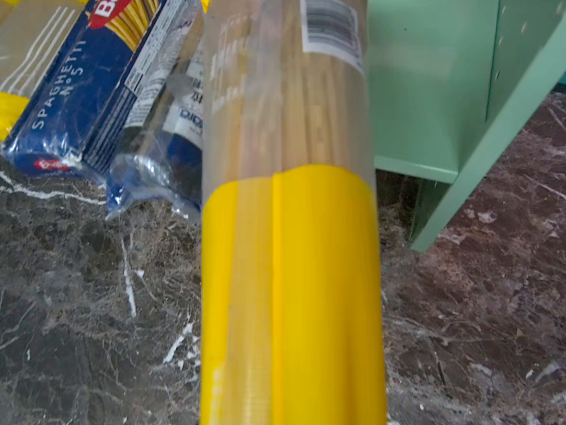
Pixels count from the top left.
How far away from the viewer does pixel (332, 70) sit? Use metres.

around 0.113 m

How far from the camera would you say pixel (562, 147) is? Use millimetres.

around 335 mm

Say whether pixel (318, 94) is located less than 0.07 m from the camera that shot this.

nope

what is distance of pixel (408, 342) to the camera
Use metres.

around 0.272 m

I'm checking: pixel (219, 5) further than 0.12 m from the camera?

yep

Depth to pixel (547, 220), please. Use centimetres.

around 30.4 cm

